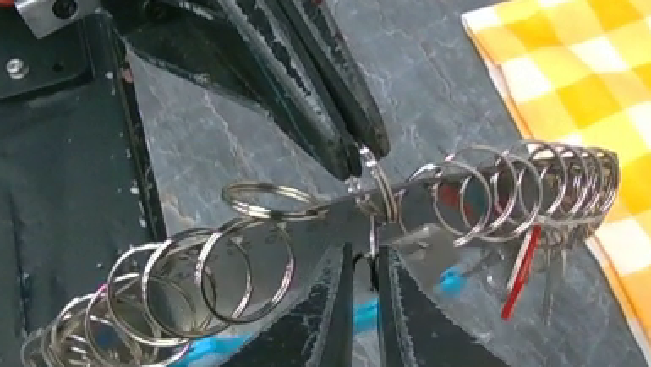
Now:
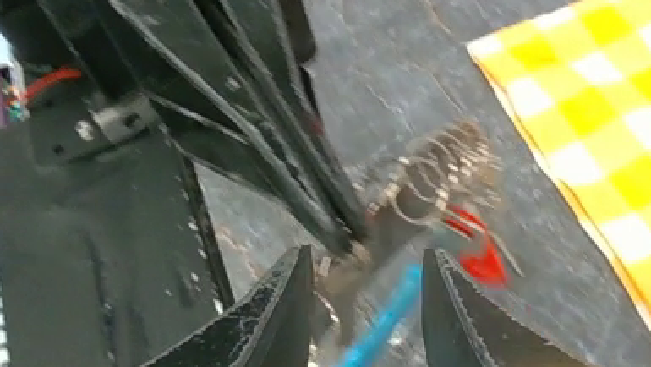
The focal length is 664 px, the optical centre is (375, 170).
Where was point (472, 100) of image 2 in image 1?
[462, 77]
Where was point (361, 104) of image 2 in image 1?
hidden
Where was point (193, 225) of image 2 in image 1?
[135, 190]
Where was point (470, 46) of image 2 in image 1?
[465, 17]
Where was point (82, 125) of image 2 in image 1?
[14, 65]
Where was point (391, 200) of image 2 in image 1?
moved
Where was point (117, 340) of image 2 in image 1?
[33, 315]
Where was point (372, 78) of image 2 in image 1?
[353, 42]
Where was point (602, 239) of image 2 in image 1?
[595, 243]
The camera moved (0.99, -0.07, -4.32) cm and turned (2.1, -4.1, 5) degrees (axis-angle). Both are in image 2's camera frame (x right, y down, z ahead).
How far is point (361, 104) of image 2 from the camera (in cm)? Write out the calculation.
Same point in image 1: hidden, so can't triangulate
Depth by eye ≈ 41.0 cm
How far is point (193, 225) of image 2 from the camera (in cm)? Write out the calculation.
Same point in image 1: (135, 190)
Lens distortion: small
With the camera's turn undone = (135, 190) rotated by (-2.1, 4.1, -5) degrees = (191, 232)
Parallax in y = 232 − 225 = 7 px, too small to triangulate
Depth by eye ≈ 37.9 cm
